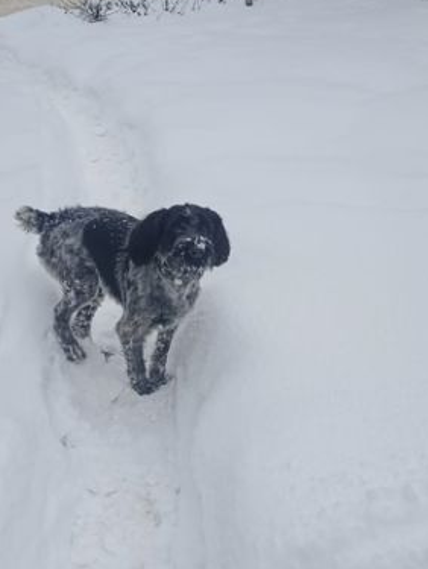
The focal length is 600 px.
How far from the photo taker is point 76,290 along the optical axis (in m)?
3.48

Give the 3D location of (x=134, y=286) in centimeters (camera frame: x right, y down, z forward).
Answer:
(-43, 1, 320)

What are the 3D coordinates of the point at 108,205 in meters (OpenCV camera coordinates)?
(-0.89, -0.65, 5.09)

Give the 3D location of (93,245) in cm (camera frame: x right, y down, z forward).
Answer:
(-69, -22, 341)

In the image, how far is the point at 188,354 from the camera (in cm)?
356

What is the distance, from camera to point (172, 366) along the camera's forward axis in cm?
363

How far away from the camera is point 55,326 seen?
3.61 meters

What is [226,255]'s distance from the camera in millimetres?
3027

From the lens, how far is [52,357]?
3.54 meters

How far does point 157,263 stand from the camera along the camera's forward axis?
3.01 m

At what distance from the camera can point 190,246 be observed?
110 inches

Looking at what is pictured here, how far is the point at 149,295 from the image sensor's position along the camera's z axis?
315 cm
